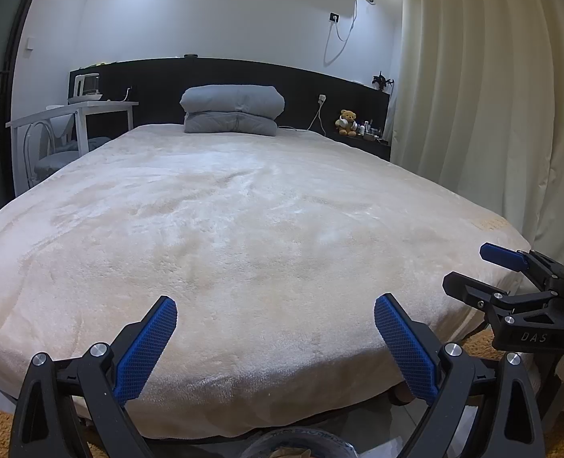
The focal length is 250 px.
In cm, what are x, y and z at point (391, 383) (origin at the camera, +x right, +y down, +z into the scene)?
(16.8, 23.3, 29.7)

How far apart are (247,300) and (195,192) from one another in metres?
0.274

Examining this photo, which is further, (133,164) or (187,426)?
(133,164)

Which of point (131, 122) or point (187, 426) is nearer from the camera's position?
point (187, 426)

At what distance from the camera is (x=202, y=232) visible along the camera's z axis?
32.3 cm

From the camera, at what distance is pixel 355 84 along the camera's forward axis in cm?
204.6

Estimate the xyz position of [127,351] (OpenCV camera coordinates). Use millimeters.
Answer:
(-54, 43, 67)

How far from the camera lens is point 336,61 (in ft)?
6.326

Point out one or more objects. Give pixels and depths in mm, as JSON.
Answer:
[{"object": "teddy bear", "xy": [347, 122], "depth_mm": 2079}, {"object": "folded grey duvet", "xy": [232, 109], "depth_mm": 1443}, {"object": "cream fleece blanket", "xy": [235, 223], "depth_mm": 357}]

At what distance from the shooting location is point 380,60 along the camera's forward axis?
2.022 m

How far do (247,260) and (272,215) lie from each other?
0.125 metres

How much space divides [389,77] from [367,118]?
61.7cm

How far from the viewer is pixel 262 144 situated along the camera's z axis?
110.4cm

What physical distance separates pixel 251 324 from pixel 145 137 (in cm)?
125.9

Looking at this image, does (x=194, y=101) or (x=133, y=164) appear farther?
(x=194, y=101)

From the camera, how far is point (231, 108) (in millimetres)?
1435

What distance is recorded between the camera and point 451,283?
0.154 meters

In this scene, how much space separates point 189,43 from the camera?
150.3cm
